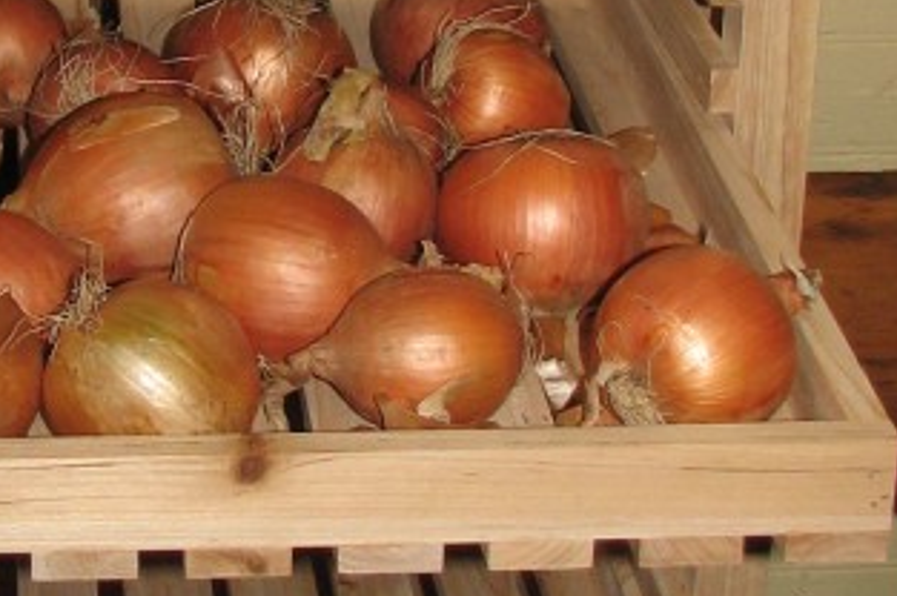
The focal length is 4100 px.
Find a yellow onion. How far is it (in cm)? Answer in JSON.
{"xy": [153, 365], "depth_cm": 157.9}
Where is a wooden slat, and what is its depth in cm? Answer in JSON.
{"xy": [164, 502], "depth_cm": 153.8}
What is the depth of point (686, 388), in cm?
159.7
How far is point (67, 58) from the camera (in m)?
1.792
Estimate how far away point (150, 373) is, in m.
1.577
